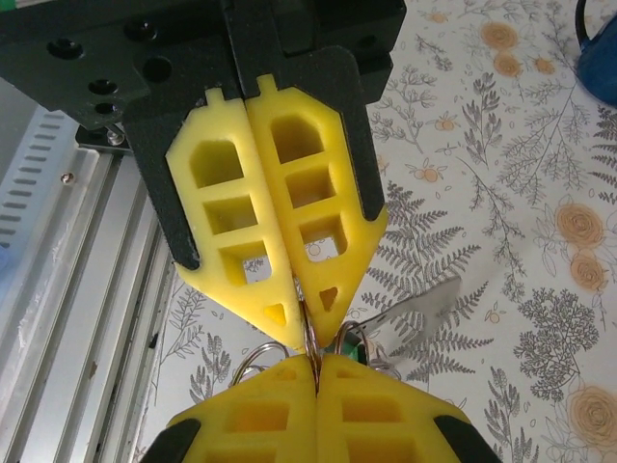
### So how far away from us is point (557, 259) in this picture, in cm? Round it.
30 centimetres, roughly.

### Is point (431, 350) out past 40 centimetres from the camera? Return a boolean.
false

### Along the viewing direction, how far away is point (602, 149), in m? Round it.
0.34 metres.

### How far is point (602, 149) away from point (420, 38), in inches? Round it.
About 8 inches apart.

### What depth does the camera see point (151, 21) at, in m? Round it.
Roughly 0.08 metres from the viewpoint.

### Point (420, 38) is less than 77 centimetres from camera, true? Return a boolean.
true

